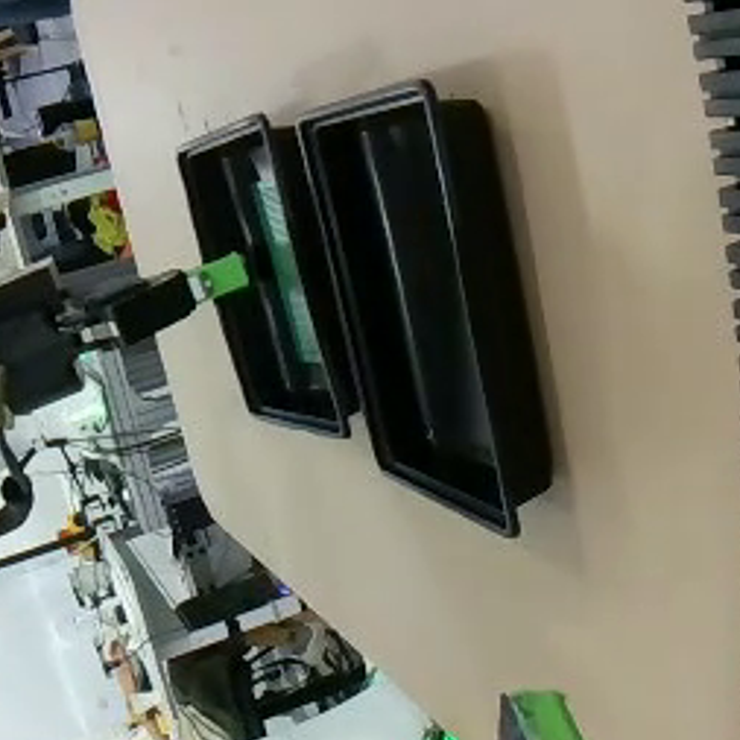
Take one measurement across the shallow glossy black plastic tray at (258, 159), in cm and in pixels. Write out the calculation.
Real span ≈ 19.3 cm
Edges: (232, 125), (308, 429)
Span in the image = sqrt((308 - 232)^2 + (429 - 125)^2) = 313 px
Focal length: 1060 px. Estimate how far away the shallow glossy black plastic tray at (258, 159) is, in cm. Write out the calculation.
Distance from the camera = focal length * real span / span in the image = 1060 * 19.3 / 313 = 65.4 cm
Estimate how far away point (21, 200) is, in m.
2.399
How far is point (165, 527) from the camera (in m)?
2.829
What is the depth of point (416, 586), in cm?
64.4
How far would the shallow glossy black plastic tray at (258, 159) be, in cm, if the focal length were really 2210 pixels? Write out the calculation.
Distance from the camera = focal length * real span / span in the image = 2210 * 19.3 / 313 = 136.3 cm
